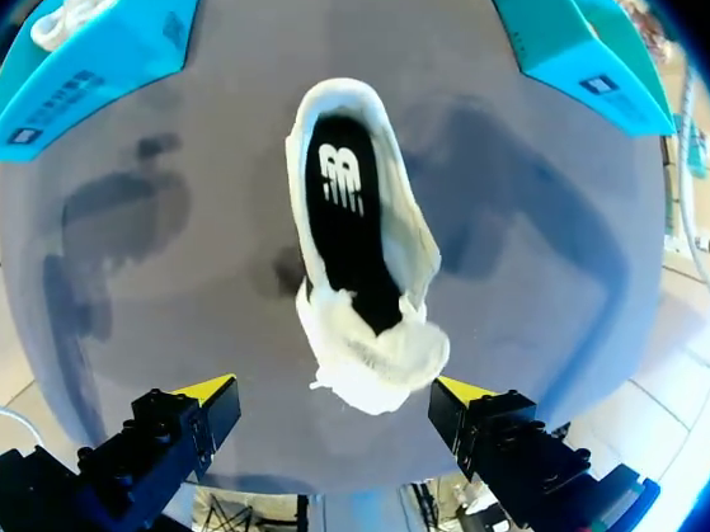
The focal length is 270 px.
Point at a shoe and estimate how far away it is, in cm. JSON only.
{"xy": [372, 259], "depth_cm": 21.7}
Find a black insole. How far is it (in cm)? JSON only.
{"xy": [344, 206], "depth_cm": 20.4}
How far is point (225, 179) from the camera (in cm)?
22.8
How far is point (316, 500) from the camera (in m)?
0.651
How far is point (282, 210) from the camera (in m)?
0.240
